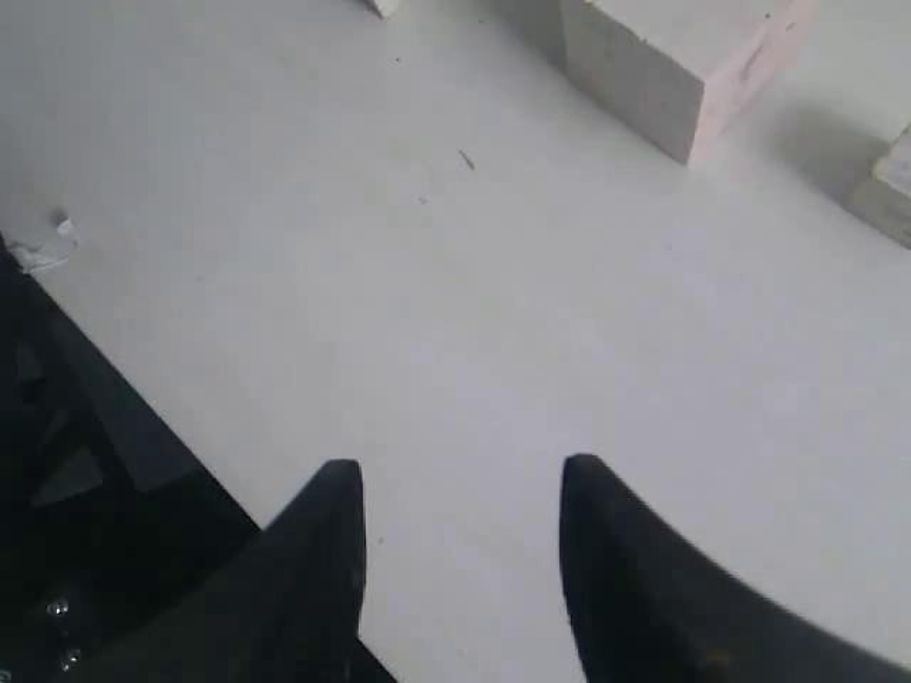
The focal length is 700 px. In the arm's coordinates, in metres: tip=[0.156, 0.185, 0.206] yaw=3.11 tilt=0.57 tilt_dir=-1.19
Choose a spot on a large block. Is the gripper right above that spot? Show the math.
Large block: pixel (675, 67)
Spot straight below the gripper: (561, 461)
Gap right in the picture ≈ 0.052 m
Gap up in the picture ≈ 0.162 m
Picture right, in the arm's axes = (cos(yaw), sin(yaw)) = (cos(3.11), sin(3.11)) = (-1.000, 0.032)
Picture up, in the arm's axes = (-sin(yaw), cos(yaw)) = (-0.032, -1.000)
Move = gap right × picture right + gap up × picture up = 0.052 × (-1.000, 0.032) + 0.162 × (-0.032, -1.000) = (-0.057, -0.160) m
Target = tip + move = (0.156, 0.185) + (-0.057, -0.160) = (0.099, 0.025) m
Length of the move = √((-0.057)² + (-0.160)²) = 0.170 m
Lined up (within 0.02 m)? 0.170 ≥ 0.02, so no
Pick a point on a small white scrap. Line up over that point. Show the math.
Small white scrap: pixel (36, 259)
Spot straight below the gripper: (561, 461)
Gap right in the picture ≈ -0.319 m
Gap up in the picture ≈ 0.112 m
Picture right, in the arm's axes = (cos(yaw), sin(yaw)) = (cos(3.11), sin(3.11)) = (-1.000, 0.032)
Picture up, in the arm's axes = (-sin(yaw), cos(yaw)) = (-0.032, -1.000)
Move = gap right × picture right + gap up × picture up = -0.319 × (-1.000, 0.032) + 0.112 × (-0.032, -1.000) = (0.315, -0.122) m
Target = tip + move = (0.156, 0.185) + (0.315, -0.122) = (0.471, 0.063) m
Length of the move = √(0.315² + (-0.122)²) = 0.338 m
Already lined up (within 0.02 m)? 0.338 ≥ 0.02, so no
